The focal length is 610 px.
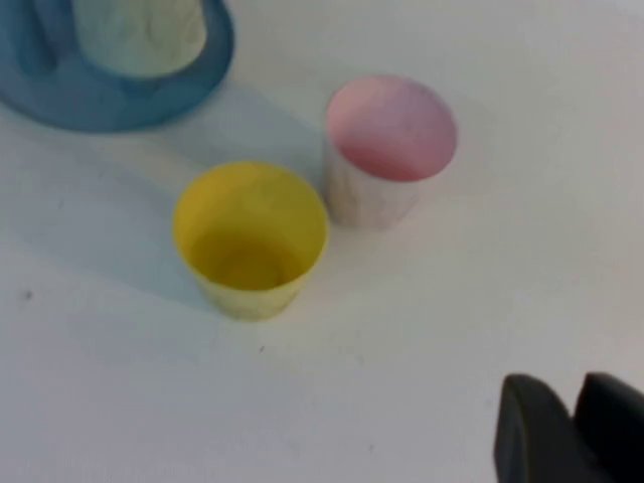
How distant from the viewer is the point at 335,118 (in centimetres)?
35.2

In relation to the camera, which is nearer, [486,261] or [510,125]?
[486,261]

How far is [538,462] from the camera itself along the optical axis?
3.30 inches

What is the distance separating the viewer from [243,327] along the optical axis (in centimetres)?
36.9

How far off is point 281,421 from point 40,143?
238 millimetres

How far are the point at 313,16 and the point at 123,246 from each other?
0.244 metres

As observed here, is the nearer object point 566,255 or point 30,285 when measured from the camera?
point 30,285

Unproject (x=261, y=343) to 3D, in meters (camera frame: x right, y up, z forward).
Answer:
(-0.035, -0.053, 0.366)

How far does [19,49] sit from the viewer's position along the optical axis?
1.405 feet

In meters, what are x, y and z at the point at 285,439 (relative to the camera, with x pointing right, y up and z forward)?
(-0.020, -0.105, 0.347)

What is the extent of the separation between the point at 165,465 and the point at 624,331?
0.976ft

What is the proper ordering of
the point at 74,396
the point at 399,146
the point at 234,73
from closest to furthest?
the point at 74,396 → the point at 399,146 → the point at 234,73

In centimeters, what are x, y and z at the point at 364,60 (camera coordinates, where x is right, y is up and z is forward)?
(3.4, 15.0, 47.3)

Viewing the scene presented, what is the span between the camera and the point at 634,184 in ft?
1.492

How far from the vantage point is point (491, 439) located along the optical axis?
0.362 metres

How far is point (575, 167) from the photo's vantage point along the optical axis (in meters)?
0.454

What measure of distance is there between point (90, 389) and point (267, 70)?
0.257 meters

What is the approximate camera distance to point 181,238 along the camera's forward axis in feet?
1.027

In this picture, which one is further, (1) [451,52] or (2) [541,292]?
(1) [451,52]

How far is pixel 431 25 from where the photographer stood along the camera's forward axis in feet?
1.629

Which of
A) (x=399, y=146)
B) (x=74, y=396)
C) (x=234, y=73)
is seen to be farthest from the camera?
(x=234, y=73)

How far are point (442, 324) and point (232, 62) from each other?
0.801ft

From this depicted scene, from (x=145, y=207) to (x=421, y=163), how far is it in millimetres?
178
